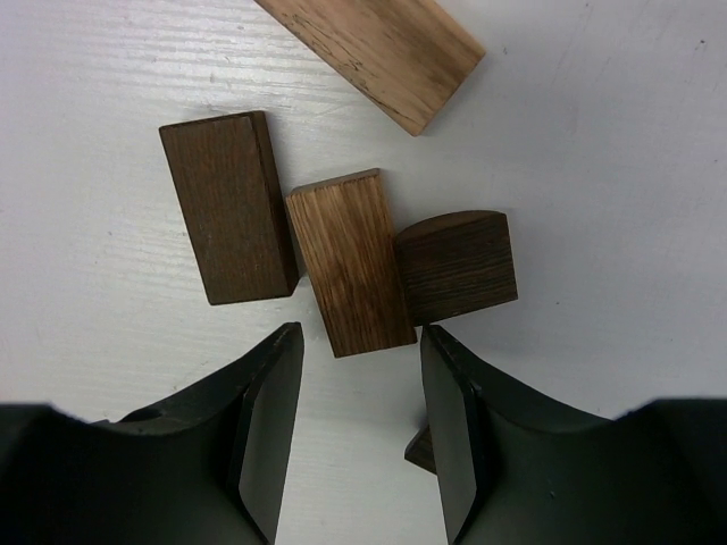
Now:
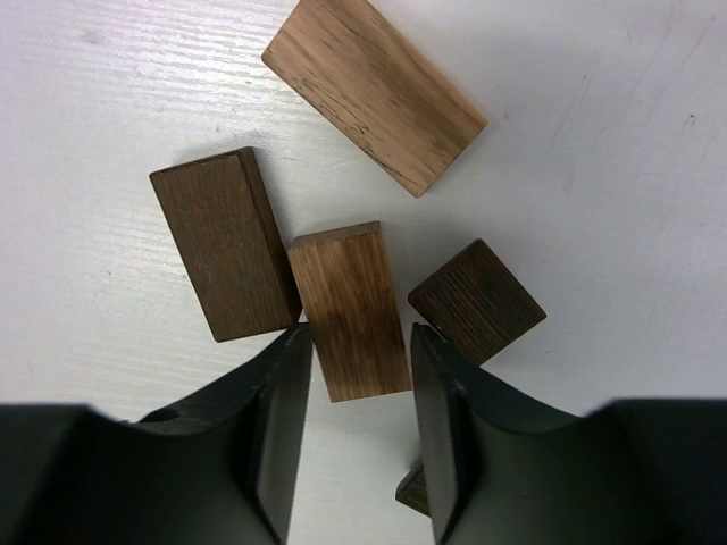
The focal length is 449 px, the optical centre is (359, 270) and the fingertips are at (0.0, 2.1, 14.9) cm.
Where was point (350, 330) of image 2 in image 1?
[351, 279]
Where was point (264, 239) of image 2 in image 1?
[268, 203]
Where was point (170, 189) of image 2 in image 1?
[179, 144]
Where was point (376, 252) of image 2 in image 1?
[375, 196]
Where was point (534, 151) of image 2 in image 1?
[535, 87]
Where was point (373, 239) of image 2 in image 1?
[371, 182]
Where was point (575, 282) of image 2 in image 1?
[581, 227]
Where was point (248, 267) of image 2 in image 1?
[249, 231]
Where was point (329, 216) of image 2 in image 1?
[329, 166]
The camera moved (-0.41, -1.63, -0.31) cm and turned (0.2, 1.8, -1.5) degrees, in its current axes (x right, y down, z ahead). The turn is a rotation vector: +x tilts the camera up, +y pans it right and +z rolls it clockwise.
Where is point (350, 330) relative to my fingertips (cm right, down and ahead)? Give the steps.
Match in image 1: (351, 279)
Lens distortion: small
Without the rotation = (351, 279) rotated by (-0.2, -1.8, 1.5) degrees = (337, 280)
Parallax in y = 280 − 330 = -50 px
Pixels from centre = 280 − 270 = 10 px
Depth = (focal length × move down − pixels from centre × move ahead) / parallax = (449 × (-1.63) − 10 × (-0.31)) / (-50) = (-731.87 − (-3.1)) / (-50) = -728.77 / (-50) = 14.6 cm
Right of the camera = (x − centre x) × depth / focal length = (350 − 359) × 14.6 / 449 = -0.3 cm
Down from the camera = (y − centre y) × depth / focal length = (330 − 270) × 14.6 / 449 = 2.0 cm
Offset = (right, down, depth) − fingertips = (-0.3, 2.0, 14.6) − (0.0, 2.1, 14.9) = (-0.3, -0.1, -0.3) cm
Between the fingers? yes
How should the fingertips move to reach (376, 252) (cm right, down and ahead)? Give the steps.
Match in image 1: (375, 196)
Lens distortion: small
Without the rotation = (375, 196) rotated by (-0.2, -1.8, 1.5) degrees = (363, 198)
Parallax in y = 198 − 252 = -54 px
Pixels from centre = 198 − 270 = -72 px
Depth = (focal length × move down − pixels from centre × move ahead) / parallax = (449 × (-1.63) − (-72) × (-0.31)) / (-54) = (-731.87 − 22.32) / (-54) = -754.19 / (-54) = 14.0 cm
Right of the camera = (x − centre x) × depth / focal length = (376 − 359) × 14.0 / 449 = 0.5 cm
Down from the camera = (y − centre y) × depth / focal length = (252 − 270) × 14.0 / 449 = -0.6 cm
Offset = (right, down, depth) − fingertips = (0.5, -0.6, 14.0) − (0.0, 2.1, 14.9) = (0.5, -2.7, -0.9) cm
Between the fingers? no
